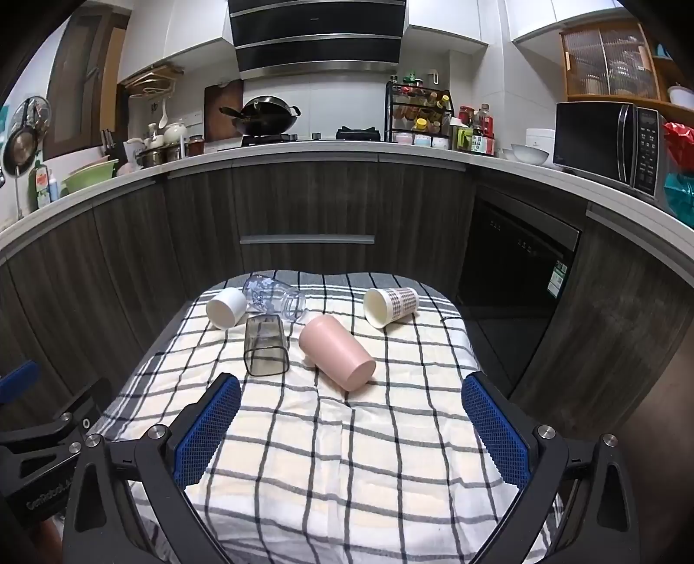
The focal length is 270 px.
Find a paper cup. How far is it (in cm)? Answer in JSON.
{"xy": [384, 306], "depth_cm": 47.1}
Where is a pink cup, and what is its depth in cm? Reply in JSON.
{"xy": [326, 341], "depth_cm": 37.3}
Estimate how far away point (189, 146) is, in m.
1.174
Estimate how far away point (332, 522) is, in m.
0.204
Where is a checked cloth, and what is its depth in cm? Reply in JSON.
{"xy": [384, 470], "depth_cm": 26.1}
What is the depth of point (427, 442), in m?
0.292
